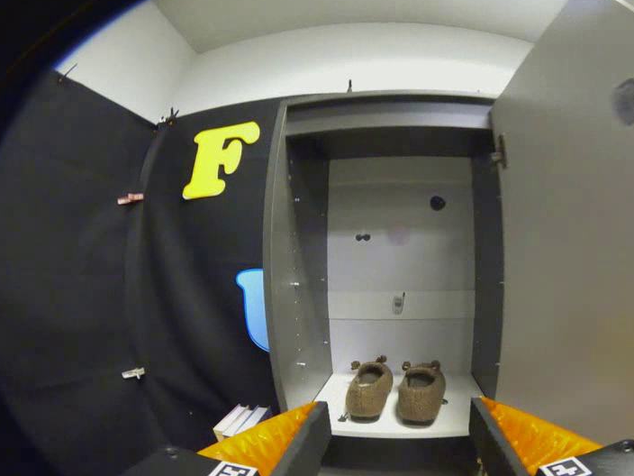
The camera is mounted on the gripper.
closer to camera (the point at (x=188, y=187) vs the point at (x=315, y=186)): The point at (x=315, y=186).
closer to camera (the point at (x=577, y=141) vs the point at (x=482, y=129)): The point at (x=577, y=141).
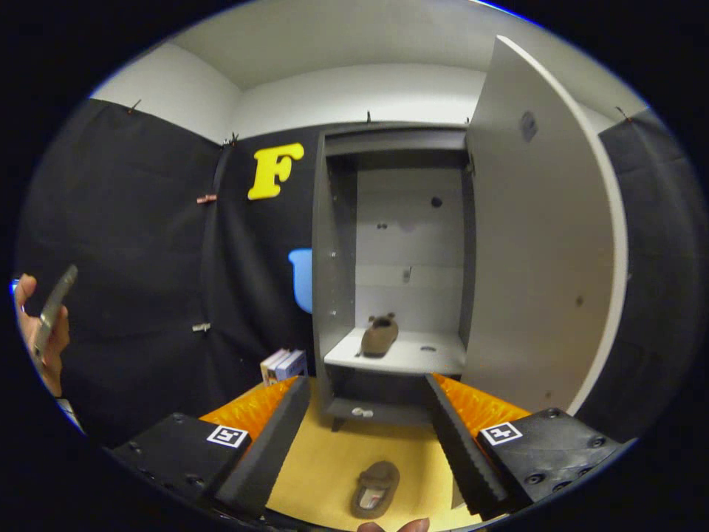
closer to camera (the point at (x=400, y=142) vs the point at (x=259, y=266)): The point at (x=400, y=142).
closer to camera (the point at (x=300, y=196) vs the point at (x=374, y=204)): The point at (x=374, y=204).
